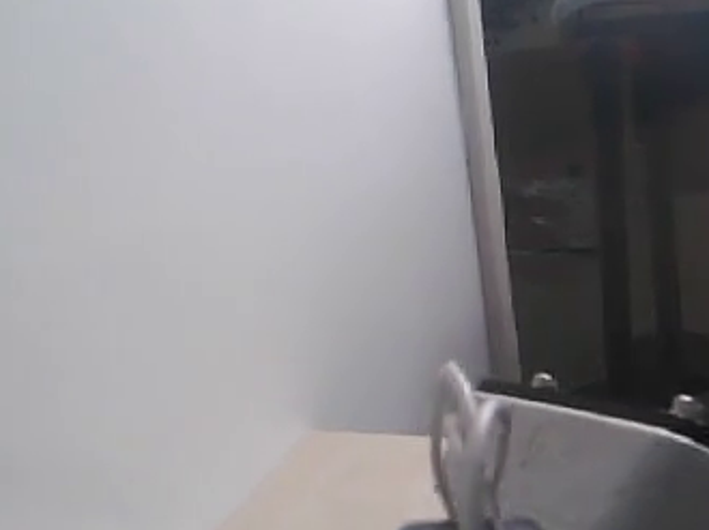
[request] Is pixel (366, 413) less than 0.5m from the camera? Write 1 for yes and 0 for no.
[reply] 0
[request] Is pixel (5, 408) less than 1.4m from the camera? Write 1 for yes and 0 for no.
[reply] 1
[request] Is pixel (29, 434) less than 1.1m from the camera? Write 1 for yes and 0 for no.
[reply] 1
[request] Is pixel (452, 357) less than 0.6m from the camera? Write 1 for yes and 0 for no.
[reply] 0
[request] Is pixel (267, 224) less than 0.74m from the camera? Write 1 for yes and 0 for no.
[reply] 0
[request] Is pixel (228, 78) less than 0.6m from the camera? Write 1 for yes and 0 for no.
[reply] 0
